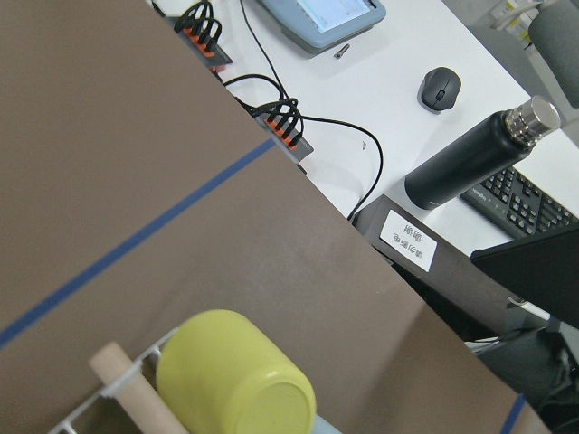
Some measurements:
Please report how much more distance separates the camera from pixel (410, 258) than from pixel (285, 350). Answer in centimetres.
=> 14.4 cm
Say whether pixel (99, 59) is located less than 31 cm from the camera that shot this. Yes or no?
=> no
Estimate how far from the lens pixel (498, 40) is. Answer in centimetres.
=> 165.2 cm
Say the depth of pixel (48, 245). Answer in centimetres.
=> 34.5 cm
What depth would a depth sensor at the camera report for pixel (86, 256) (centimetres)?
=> 35.3 cm
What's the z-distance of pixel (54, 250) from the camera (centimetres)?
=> 34.5 cm
